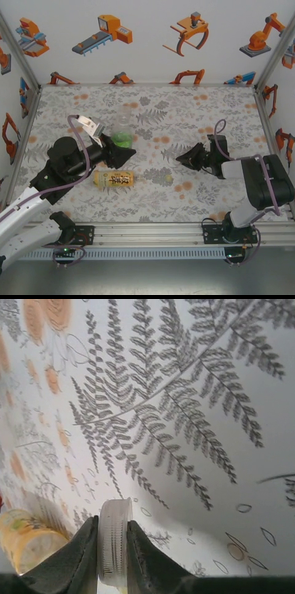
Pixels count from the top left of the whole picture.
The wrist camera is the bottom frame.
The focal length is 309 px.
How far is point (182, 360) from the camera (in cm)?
10.6
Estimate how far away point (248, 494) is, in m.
0.104
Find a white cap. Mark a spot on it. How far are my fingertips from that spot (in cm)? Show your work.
Where the fingertips would meet: at (112, 525), depth ≈ 14.9 cm
White cap: at (116, 551), depth ≈ 13.2 cm
Forward = object depth − fingertip depth = 13.2 − 14.9 = -1.7 cm
Right of the fingertips ≈ 0.2 cm
Down from the fingertips ≈ 0.9 cm
Total distance = √(forward² + right² + down²) = √((-1.7)² + 0.2² + 0.9²) = 1.9 cm
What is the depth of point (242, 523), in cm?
11.1
